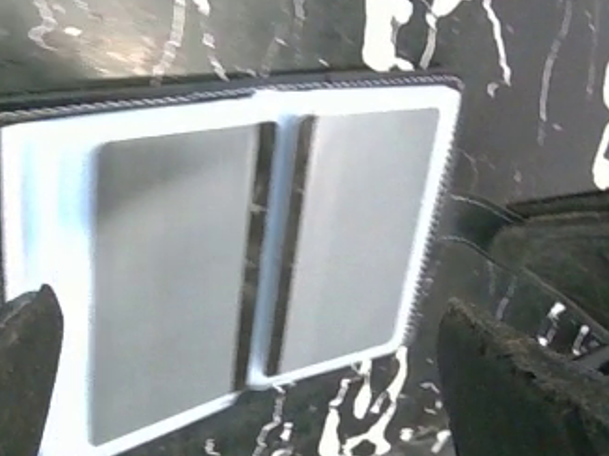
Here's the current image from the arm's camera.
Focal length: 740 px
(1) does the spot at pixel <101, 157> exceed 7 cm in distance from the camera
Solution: Yes
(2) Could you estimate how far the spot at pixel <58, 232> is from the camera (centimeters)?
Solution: 16.4
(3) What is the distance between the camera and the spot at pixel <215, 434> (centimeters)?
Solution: 24.4
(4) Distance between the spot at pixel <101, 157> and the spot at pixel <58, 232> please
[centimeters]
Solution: 2.0
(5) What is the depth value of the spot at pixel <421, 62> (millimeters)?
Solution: 231
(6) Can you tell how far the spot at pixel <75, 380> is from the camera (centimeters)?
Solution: 18.0
